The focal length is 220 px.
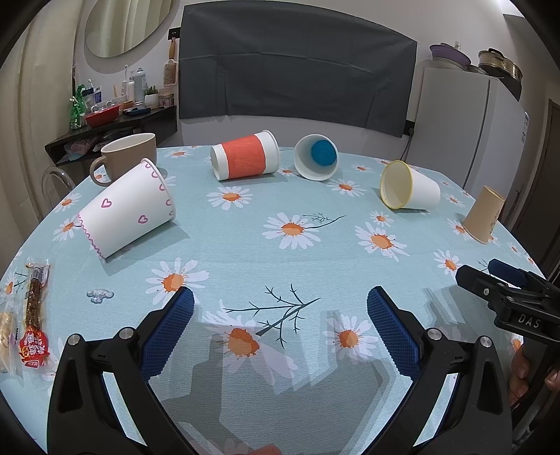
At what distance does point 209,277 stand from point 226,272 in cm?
1.5

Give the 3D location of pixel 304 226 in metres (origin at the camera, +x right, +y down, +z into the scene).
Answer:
(0.028, -0.002, 0.237)

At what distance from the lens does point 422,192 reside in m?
0.26

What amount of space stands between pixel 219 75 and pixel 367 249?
951 mm

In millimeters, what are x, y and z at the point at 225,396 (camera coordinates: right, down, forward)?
(-31, 98, 95)

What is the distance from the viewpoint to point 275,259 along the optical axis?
0.19 meters

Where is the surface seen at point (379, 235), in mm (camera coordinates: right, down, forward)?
(119, 9, 238)

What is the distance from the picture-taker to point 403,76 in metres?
0.78

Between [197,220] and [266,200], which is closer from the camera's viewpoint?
[197,220]

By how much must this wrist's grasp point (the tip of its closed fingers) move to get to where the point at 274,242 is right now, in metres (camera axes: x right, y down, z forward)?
(-0.005, -0.021, 0.081)

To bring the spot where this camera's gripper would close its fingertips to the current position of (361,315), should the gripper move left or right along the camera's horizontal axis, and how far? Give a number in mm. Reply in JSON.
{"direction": "right", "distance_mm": 64}

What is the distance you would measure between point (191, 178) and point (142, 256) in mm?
172

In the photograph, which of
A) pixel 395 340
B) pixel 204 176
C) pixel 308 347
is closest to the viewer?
pixel 395 340

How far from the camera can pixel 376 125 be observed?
3.099 ft

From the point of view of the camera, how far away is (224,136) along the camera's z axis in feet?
3.08

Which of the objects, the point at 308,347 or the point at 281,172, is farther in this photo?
the point at 281,172

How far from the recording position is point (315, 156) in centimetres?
35.6

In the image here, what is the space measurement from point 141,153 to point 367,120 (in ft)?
3.37

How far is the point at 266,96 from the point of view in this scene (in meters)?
0.83

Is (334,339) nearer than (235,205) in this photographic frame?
Yes

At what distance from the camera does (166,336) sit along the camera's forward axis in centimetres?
7.3

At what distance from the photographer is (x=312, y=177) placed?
345mm

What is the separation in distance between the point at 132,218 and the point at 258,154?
19.3cm

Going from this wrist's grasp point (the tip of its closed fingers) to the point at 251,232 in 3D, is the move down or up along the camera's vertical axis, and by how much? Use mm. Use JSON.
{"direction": "up", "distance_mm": 31}

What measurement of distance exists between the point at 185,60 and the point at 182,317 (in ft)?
3.48

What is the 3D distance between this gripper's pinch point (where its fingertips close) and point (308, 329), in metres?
0.04

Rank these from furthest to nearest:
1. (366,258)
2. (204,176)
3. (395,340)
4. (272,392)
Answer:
1. (204,176)
2. (366,258)
3. (272,392)
4. (395,340)
